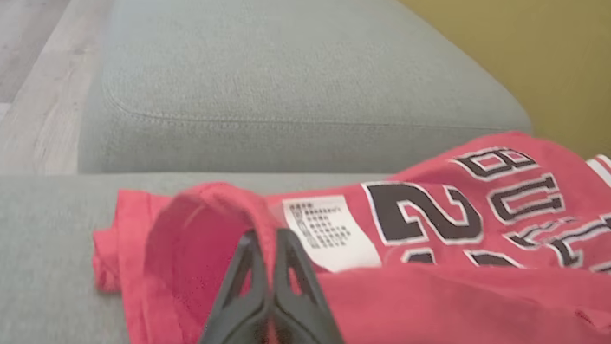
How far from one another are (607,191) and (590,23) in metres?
0.345

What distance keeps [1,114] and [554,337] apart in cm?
110.9

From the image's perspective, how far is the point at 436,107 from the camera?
51.8 cm

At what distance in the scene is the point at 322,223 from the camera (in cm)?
23.7

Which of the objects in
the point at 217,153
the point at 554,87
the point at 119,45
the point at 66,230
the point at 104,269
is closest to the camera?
the point at 104,269

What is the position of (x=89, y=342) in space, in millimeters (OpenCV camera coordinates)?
(-92, 73, 167)

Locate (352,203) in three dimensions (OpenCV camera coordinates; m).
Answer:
(0.027, 0.019, 0.252)

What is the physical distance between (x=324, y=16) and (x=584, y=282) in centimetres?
52.7

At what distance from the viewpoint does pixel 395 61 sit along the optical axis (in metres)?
0.562

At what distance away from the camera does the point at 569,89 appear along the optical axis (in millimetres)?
584

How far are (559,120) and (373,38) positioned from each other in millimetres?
273

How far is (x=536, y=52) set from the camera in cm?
63.2

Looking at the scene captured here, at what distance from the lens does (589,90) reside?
56.0 centimetres

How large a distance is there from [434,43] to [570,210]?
46.0cm

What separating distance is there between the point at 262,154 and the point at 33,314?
292 mm

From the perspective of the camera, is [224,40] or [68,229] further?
[224,40]

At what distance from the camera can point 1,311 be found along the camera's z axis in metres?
0.172

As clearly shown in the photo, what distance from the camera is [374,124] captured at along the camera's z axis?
48.2cm

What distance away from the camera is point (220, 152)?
0.430 metres

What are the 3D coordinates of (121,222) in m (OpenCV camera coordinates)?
(-0.092, 0.025, 0.203)

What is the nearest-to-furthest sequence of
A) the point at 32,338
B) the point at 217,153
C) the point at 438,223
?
1. the point at 32,338
2. the point at 438,223
3. the point at 217,153

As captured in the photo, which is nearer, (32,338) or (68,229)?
(32,338)

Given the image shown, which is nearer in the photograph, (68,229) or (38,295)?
(38,295)
